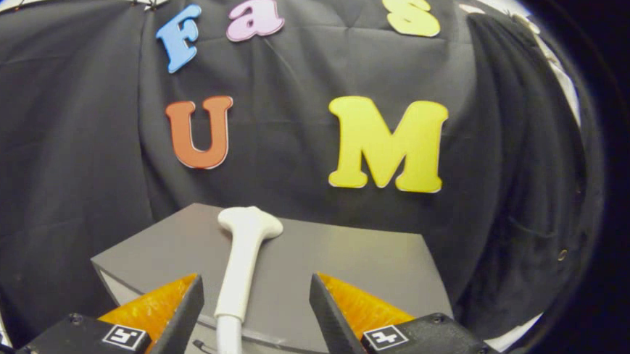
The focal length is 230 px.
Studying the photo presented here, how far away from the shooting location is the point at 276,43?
2.038 feet

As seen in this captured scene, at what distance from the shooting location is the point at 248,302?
0.726 ft

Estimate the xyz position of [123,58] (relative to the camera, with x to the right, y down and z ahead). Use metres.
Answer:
(-0.703, -0.571, 0.560)

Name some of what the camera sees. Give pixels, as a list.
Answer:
- black cloth wall (46, 125)

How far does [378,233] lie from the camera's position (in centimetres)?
41.4

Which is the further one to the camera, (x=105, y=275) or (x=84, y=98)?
(x=84, y=98)

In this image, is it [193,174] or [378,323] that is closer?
[378,323]

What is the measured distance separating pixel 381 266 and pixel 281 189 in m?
0.497

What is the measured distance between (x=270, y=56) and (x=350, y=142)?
398 millimetres

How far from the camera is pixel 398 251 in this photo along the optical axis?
355 mm

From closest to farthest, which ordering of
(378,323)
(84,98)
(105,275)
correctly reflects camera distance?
(378,323), (105,275), (84,98)

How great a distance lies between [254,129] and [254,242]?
0.504 meters

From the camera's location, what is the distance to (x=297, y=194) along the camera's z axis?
2.469ft

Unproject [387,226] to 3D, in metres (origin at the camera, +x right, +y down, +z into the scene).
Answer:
(0.252, 0.187, 0.750)

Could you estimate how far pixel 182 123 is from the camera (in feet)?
2.332

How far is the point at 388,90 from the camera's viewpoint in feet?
2.092

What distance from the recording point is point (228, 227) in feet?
1.158

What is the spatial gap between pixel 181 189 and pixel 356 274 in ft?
2.368
